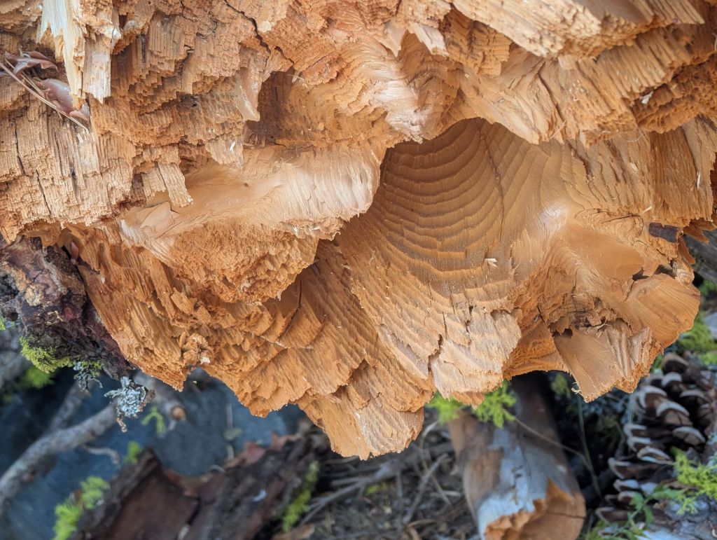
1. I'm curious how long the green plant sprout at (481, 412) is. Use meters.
0.062 m
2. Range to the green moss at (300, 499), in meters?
0.748 m
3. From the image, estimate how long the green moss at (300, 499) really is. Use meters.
0.058 m
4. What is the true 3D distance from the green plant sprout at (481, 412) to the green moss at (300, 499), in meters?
0.160 m
